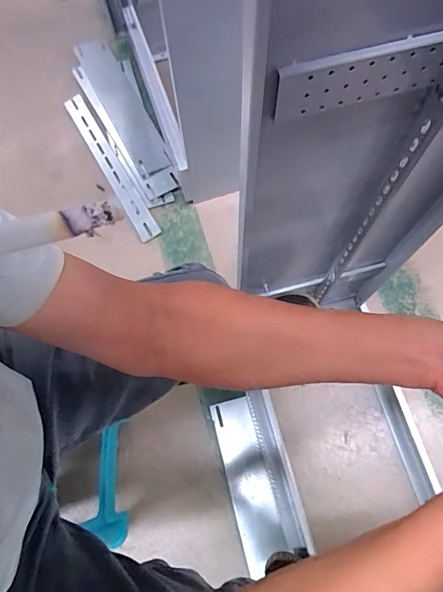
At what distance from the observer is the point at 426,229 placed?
0.77 meters

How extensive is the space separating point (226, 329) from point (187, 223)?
38.64 inches

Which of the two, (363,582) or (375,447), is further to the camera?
(375,447)

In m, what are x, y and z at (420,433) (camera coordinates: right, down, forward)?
(0.545, 0.376, 1.077)

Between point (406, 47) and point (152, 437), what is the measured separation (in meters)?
1.01

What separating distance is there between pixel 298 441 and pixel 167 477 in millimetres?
364

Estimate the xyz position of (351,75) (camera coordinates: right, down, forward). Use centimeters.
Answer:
(12.3, -20.9, 37.3)

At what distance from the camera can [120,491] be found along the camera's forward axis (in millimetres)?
1029

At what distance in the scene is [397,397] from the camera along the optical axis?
1071 millimetres

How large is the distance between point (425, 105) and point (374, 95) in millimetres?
110

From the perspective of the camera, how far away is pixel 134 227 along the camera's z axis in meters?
1.28

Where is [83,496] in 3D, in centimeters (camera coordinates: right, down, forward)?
(-35.1, 50.9, 100.2)

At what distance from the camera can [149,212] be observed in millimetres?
1288

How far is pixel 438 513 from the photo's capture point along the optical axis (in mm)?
270

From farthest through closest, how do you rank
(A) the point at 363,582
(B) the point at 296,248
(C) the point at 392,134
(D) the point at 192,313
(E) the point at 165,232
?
1. (E) the point at 165,232
2. (B) the point at 296,248
3. (C) the point at 392,134
4. (D) the point at 192,313
5. (A) the point at 363,582

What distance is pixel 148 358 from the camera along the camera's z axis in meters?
0.36

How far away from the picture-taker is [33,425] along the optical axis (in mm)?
368

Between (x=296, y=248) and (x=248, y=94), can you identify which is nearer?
(x=248, y=94)

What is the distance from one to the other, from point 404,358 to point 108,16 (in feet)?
5.52

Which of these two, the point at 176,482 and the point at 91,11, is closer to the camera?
the point at 176,482

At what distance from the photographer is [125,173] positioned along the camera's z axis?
1.33 meters

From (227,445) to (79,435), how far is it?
587 millimetres

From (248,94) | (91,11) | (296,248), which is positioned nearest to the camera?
(248,94)
